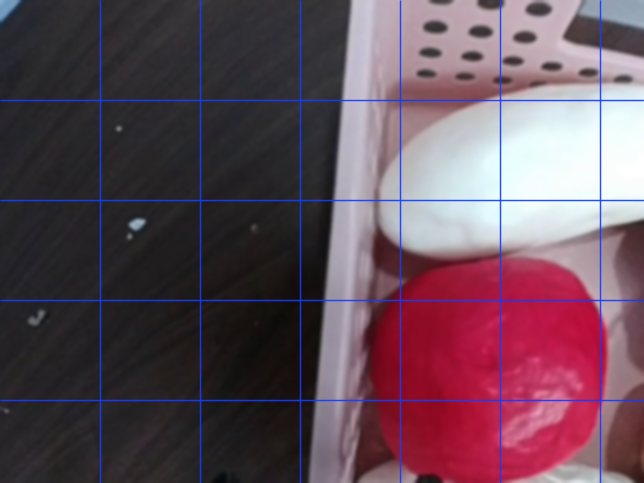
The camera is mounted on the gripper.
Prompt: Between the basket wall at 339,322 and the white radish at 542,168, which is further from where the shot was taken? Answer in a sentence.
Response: My answer is the white radish.

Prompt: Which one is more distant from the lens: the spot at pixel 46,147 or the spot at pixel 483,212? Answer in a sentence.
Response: I'd go with the spot at pixel 46,147.

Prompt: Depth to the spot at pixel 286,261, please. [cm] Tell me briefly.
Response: 18.9 cm or so.

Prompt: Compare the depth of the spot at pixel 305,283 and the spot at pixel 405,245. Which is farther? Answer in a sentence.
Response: The farther one is the spot at pixel 305,283.

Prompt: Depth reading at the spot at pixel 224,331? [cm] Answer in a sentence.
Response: It's about 18.9 cm away.

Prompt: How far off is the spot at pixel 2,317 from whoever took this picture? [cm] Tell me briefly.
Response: Roughly 20.2 cm from the viewpoint.

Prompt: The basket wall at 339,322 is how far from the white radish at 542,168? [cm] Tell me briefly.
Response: 7.4 cm

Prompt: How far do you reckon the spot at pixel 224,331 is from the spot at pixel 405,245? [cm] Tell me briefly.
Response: About 9.0 cm, straight-line.

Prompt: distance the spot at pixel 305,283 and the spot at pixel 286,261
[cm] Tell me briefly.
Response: Roughly 1.2 cm in a straight line.

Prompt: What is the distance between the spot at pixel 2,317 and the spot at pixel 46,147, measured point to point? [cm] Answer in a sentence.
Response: It's about 9.0 cm.

